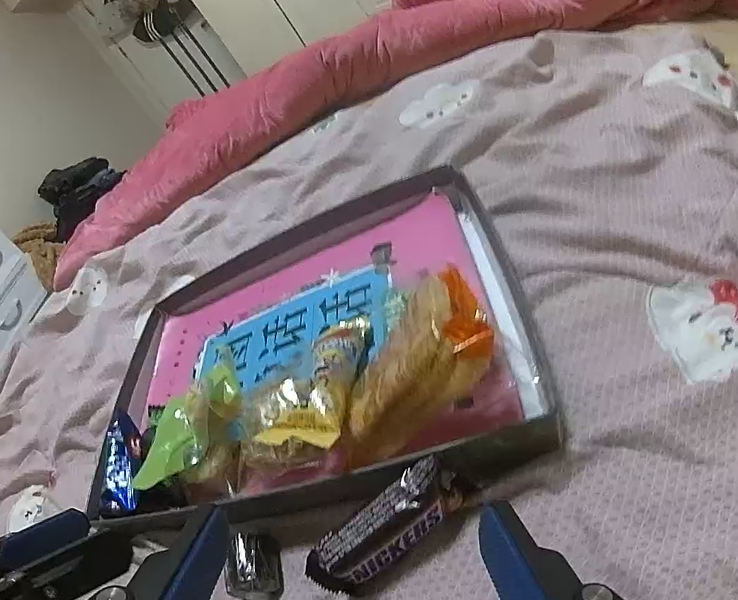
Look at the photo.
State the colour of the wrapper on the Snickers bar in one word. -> Brown
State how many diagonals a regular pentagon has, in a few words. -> It has five diagonals
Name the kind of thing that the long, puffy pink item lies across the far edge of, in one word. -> Bed
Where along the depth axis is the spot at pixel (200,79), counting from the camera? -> 113 inches
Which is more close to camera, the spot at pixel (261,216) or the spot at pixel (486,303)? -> the spot at pixel (486,303)
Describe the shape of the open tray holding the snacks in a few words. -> A shallow rectangle
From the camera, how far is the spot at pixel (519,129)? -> 13 inches
